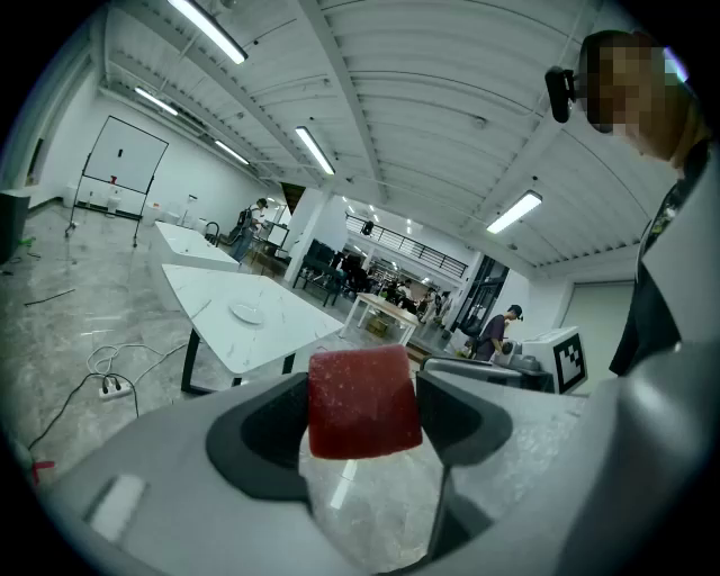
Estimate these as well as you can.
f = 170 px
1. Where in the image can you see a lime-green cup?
No lime-green cup in view, so I can't say.
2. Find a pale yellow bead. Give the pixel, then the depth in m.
This image doesn't seem to have a pale yellow bead in it.
3. From where the camera sits, does the spot at pixel (425, 188) lie nearer than the spot at pixel (215, 307)?
No.
4. Which of these two is further from the camera: the spot at pixel (462, 270), the plate?
The spot at pixel (462, 270).
